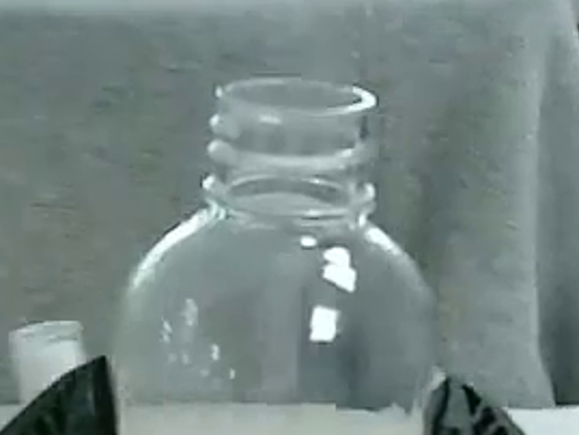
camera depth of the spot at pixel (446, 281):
409 millimeters
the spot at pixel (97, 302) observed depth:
414 millimeters
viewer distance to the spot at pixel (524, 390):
426 millimeters
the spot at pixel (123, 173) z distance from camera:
397 millimeters
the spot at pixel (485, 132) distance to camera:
391 millimeters
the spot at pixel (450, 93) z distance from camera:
389 millimeters
